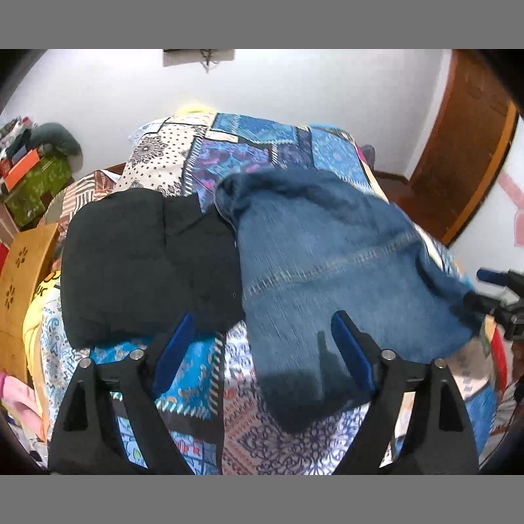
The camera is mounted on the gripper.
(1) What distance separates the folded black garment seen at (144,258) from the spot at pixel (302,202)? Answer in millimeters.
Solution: 203 millimetres
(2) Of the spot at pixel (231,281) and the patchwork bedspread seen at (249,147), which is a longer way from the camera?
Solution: The patchwork bedspread seen at (249,147)
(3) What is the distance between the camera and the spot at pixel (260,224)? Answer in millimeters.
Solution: 227 millimetres
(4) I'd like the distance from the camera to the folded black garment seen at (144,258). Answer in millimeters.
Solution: 214 millimetres
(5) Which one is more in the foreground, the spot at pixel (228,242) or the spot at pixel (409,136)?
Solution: The spot at pixel (228,242)
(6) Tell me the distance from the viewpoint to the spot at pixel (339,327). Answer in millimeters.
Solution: 97 millimetres
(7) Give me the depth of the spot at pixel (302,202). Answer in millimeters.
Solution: 233 millimetres
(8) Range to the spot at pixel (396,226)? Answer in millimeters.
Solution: 197 millimetres
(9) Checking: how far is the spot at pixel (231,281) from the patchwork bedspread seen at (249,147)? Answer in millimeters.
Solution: 381 millimetres
